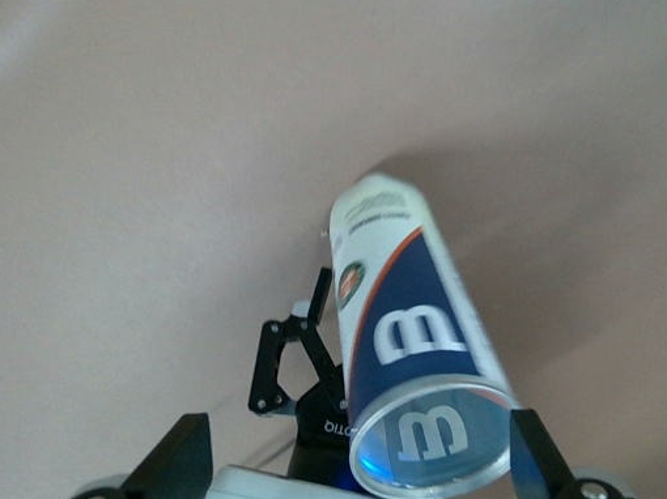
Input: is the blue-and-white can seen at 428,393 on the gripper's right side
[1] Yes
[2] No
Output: [1]
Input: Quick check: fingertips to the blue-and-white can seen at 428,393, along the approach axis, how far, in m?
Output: 0.017 m.
